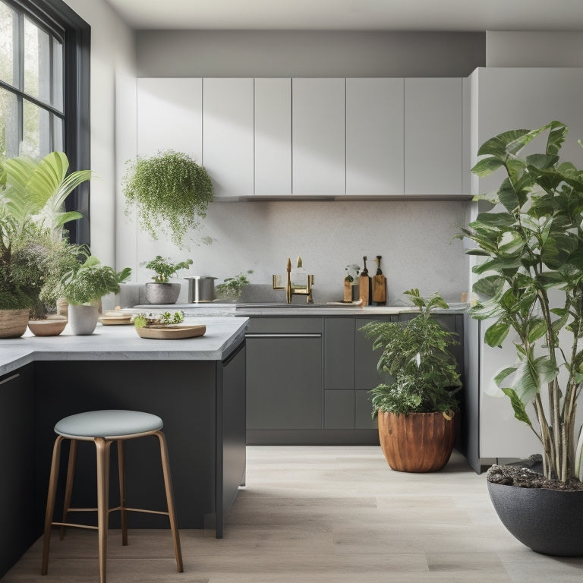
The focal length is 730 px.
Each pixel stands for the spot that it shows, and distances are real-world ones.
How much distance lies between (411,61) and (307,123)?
1.00 meters

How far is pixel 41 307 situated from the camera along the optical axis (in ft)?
11.1

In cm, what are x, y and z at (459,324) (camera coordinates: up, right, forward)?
(-21, 107, 463)

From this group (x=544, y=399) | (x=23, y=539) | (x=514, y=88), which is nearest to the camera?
(x=23, y=539)

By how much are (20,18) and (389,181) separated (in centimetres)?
254

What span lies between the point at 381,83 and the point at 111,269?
2619 millimetres

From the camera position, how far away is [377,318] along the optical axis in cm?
476

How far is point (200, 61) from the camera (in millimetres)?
5398

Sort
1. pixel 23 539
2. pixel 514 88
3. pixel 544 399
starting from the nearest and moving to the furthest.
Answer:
1. pixel 23 539
2. pixel 544 399
3. pixel 514 88

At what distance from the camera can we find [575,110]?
4789 millimetres

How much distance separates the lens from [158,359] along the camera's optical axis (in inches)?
112

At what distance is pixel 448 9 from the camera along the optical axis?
491cm

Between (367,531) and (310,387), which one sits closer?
(367,531)

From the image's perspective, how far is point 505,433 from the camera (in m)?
4.08

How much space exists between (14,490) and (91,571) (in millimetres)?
427

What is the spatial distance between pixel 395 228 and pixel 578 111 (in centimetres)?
146

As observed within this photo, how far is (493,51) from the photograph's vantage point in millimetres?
5250

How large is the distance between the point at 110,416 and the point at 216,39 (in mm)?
3550

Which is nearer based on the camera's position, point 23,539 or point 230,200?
point 23,539

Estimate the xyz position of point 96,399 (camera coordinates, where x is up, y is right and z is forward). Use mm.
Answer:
(-453, -815, 3039)

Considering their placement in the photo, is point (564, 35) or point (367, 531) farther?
point (564, 35)

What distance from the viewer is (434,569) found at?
2.82 meters

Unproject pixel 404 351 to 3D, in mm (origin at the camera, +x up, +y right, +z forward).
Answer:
(-348, 654, 4188)
